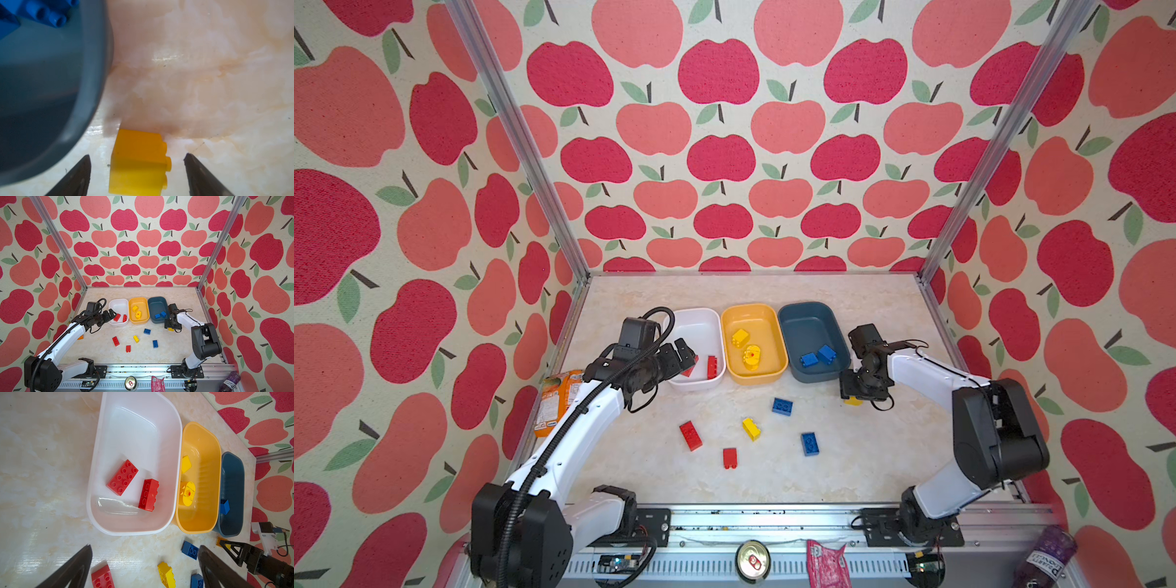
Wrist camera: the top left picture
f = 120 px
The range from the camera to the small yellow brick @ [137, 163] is 82 mm.
